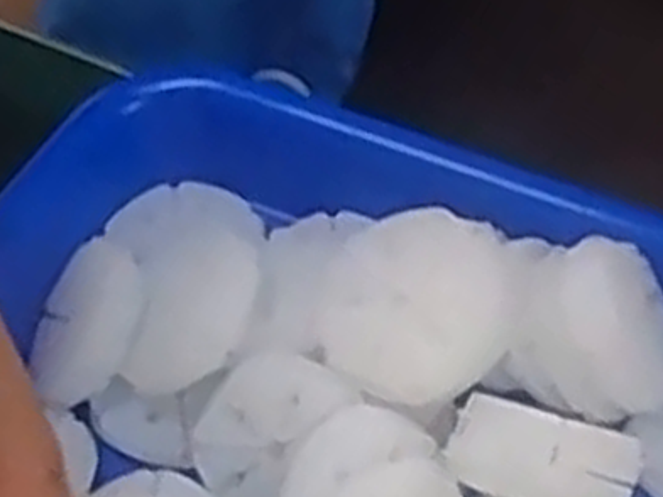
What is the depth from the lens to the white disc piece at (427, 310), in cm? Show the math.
Opposite edges: (414, 209), (414, 411)
Real size parallel to the image plane: about 4.0 cm
Size in pixels = 411 - 209 = 202 px
Focal length: about 1340 px
Depth = focal length * real size / size in pixels = 1340 * 4.0 / 202 = 26.5 cm
